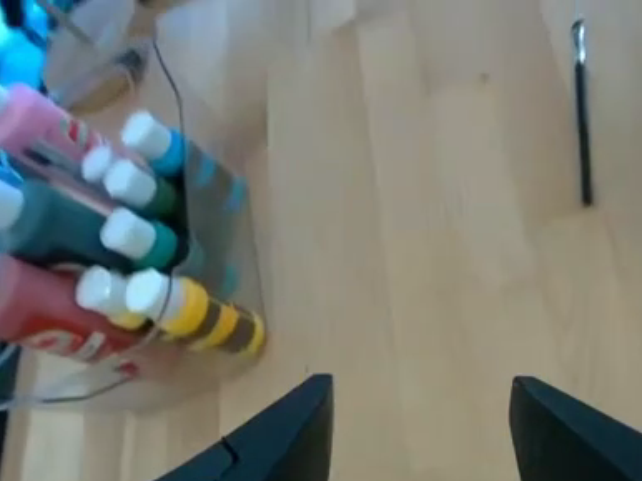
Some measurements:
Will the fingertips go beyond the red bottle near <12, 298> if the gripper is pushed forward 100 mm?

no

From the camera's perspective, does the hand sit right or left of the red bottle near <12, 298>?

right

